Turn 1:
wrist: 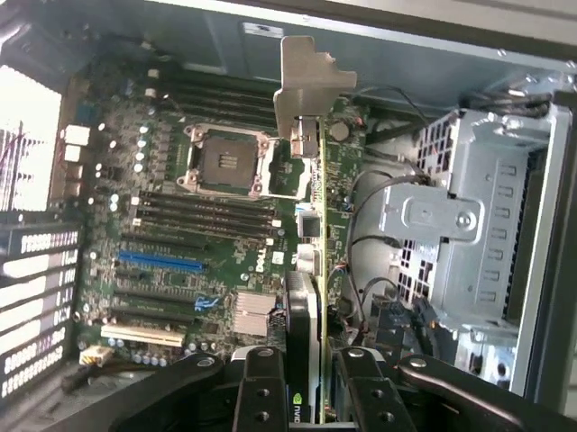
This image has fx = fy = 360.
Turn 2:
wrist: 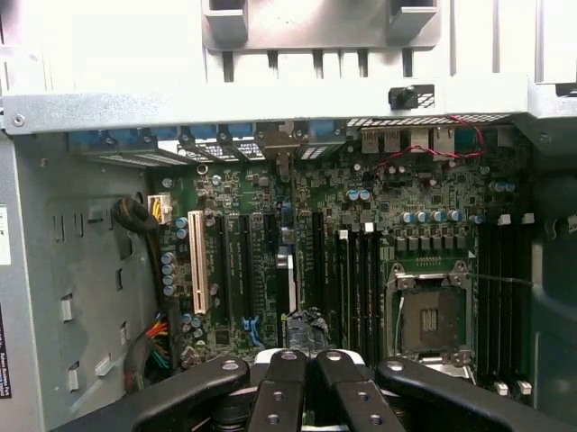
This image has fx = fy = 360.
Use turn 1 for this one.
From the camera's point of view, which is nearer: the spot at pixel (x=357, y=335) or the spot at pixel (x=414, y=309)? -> The spot at pixel (x=414, y=309)
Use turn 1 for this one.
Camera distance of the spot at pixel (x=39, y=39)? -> 26.9 centimeters
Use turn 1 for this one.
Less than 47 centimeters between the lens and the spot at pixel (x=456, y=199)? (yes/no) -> Yes
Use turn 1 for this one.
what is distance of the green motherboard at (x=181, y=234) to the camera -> 38.2 centimeters
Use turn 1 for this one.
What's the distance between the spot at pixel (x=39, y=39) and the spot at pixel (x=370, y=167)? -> 32.2 centimeters
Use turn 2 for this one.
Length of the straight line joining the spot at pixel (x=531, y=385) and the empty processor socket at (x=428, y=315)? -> 11.2 centimeters
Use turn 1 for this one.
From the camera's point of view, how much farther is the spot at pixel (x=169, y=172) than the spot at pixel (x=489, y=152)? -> 7.2 centimeters
